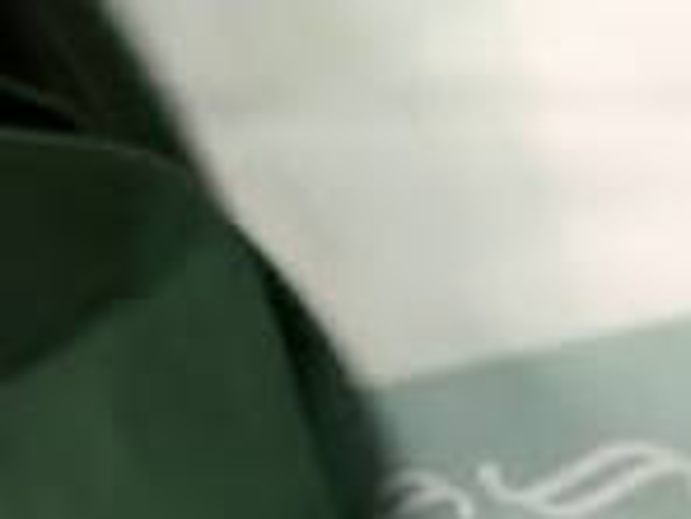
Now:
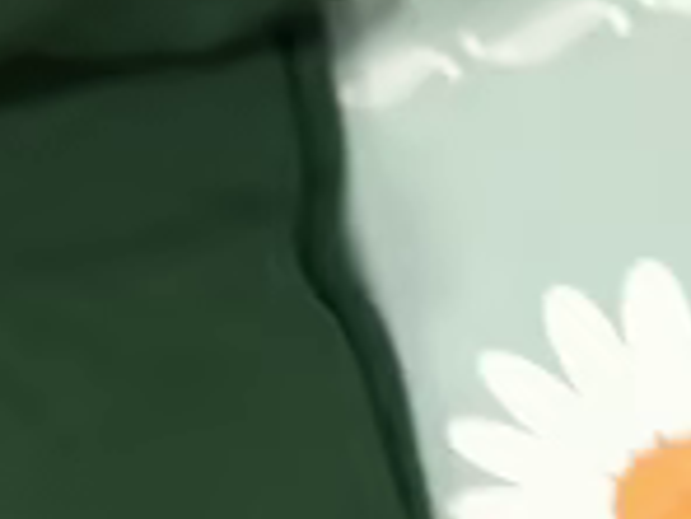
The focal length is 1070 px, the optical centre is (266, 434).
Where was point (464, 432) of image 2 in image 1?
out of view
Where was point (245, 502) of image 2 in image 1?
out of view
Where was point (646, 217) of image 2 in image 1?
out of view
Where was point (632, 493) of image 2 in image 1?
out of view
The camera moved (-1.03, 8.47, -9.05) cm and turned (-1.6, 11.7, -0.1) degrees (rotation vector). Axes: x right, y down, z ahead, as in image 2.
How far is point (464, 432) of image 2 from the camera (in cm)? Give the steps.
Same point in image 1: out of view, so can't triangulate
Estimated depth ≈ 26.3 cm
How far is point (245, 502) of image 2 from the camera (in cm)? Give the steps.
Same point in image 1: out of view, so can't triangulate
Estimated depth ≈ 30.3 cm
